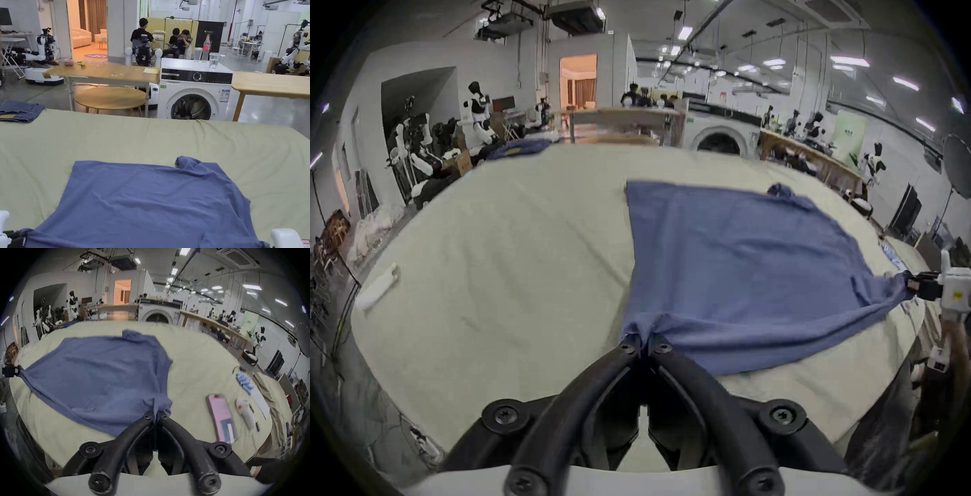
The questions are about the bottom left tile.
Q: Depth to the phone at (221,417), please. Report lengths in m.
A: roughly 0.191 metres
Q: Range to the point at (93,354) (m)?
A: roughly 0.312 metres
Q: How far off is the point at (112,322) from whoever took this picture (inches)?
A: roughly 29.5 inches
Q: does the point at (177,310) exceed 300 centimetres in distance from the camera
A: no
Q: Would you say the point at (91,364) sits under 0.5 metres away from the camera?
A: yes
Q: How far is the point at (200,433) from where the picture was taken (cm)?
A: roughly 16.9 centimetres
